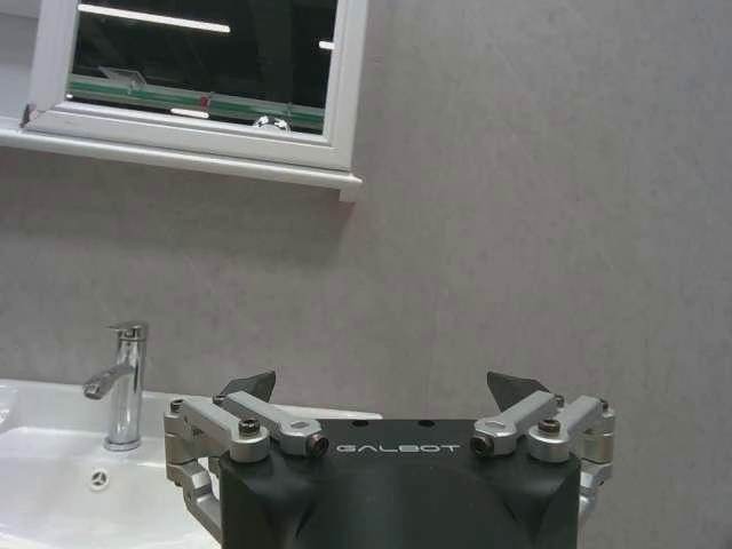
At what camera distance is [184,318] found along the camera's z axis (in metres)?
0.76

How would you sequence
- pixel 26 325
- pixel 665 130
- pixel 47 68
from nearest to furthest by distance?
1. pixel 47 68
2. pixel 26 325
3. pixel 665 130

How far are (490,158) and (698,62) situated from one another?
462mm

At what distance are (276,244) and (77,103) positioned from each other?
36.2cm

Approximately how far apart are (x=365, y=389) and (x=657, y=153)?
705 millimetres

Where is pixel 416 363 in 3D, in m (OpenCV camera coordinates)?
(0.103, 0.152, 0.788)

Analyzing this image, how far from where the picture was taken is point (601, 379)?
31.90 inches

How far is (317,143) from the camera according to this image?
67.8 cm

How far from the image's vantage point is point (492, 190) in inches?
31.87

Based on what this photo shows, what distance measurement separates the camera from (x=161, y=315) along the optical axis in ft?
2.48

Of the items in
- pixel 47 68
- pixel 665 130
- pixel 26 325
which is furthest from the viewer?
pixel 665 130

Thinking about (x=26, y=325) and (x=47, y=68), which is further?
(x=26, y=325)

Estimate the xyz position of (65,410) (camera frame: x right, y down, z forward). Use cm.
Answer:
(-47.0, 21.4, 71.1)

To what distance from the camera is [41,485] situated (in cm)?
60.8

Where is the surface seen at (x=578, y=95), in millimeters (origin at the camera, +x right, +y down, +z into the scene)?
(413, -342, 830)

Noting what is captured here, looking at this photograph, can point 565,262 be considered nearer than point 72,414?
No

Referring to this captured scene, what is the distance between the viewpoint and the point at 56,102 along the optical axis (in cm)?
64.9

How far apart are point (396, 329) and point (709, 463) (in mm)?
638

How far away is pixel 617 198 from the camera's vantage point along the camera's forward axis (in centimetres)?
82.7

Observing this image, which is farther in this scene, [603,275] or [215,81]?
[603,275]

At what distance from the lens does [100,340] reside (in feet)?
2.45

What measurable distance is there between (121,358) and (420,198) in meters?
0.55

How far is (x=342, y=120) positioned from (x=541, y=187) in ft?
1.29
